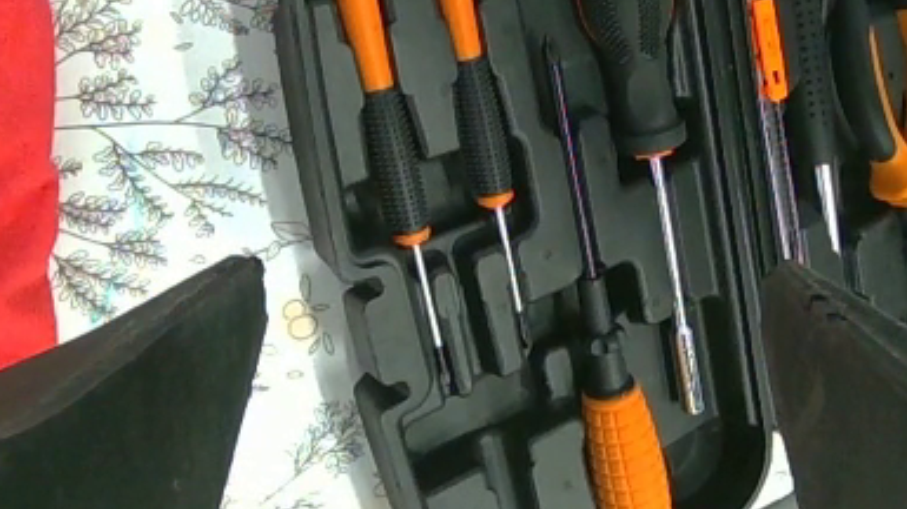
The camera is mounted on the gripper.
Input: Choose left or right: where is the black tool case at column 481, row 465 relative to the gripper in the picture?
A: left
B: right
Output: A
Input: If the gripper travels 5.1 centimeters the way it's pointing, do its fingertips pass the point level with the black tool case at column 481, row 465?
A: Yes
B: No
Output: A
